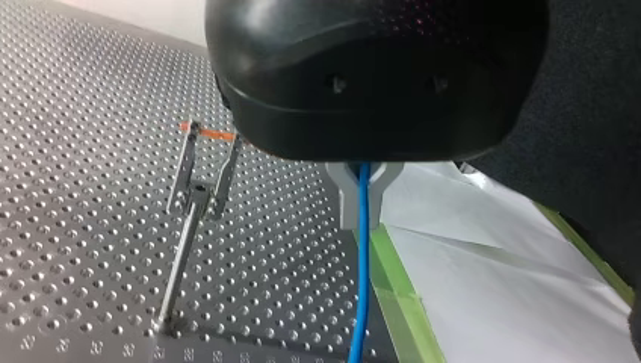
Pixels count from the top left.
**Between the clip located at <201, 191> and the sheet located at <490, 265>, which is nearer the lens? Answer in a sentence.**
I'd say the clip.

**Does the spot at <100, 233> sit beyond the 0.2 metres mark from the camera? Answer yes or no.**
Yes

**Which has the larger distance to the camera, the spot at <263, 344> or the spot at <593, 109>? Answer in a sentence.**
I think the spot at <593, 109>.

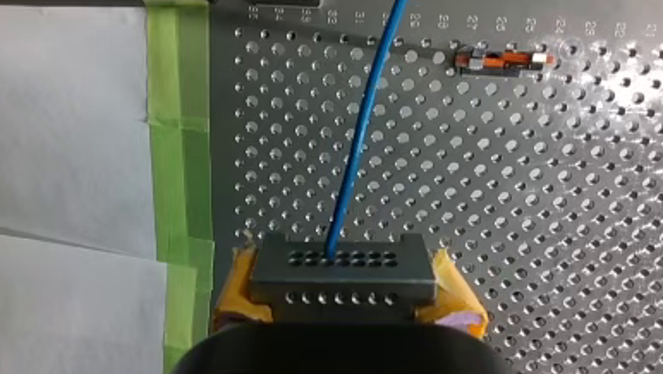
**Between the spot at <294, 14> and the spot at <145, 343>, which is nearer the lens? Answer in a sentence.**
I'd say the spot at <294, 14>.

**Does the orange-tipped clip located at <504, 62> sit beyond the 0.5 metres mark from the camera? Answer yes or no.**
No

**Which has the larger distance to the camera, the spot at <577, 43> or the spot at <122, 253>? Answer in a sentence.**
I think the spot at <122, 253>.

